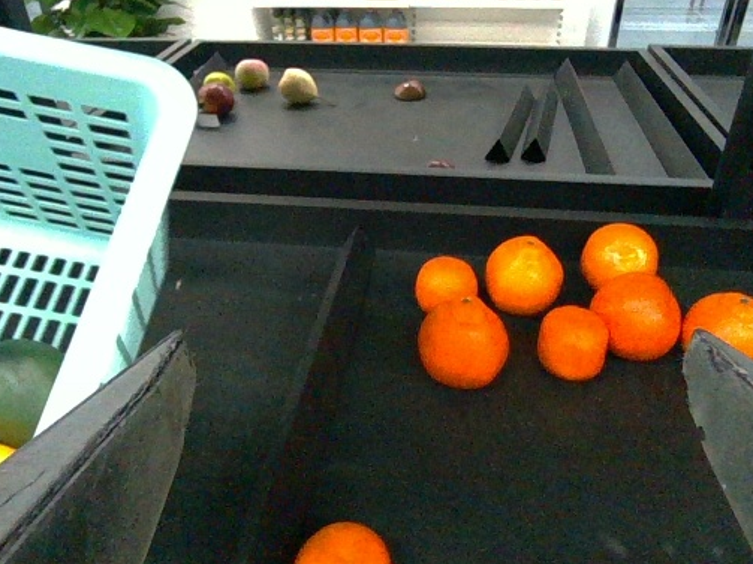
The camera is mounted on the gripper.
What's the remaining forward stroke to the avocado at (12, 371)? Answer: 6.9in
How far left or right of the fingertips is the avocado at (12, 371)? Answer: 8.7in to the left
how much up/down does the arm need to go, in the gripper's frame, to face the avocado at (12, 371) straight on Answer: 7.2in down
